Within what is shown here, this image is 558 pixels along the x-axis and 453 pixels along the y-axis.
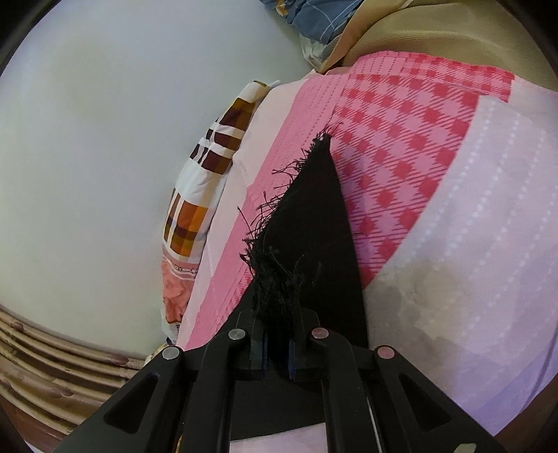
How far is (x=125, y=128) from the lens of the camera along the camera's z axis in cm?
48.9

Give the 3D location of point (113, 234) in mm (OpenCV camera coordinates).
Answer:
(-635, -8, 653)

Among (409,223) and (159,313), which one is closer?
(409,223)

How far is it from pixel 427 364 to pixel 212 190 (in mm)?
586

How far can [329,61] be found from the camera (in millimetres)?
307

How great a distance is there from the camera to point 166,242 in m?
0.638

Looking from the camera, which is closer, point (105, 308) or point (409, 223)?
point (409, 223)

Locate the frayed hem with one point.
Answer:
[279, 244]

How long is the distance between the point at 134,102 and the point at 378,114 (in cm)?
68.4

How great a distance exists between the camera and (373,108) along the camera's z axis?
157mm

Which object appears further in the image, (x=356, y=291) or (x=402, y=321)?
(x=356, y=291)

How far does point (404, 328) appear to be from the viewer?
0.348 feet

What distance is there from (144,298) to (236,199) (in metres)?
0.789

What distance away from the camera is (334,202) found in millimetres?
156

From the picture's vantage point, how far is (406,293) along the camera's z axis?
0.112 m

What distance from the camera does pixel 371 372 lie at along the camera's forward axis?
64 millimetres

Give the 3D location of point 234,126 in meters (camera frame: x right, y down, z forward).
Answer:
(-0.111, -0.282, 0.494)

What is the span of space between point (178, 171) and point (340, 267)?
2.148 feet
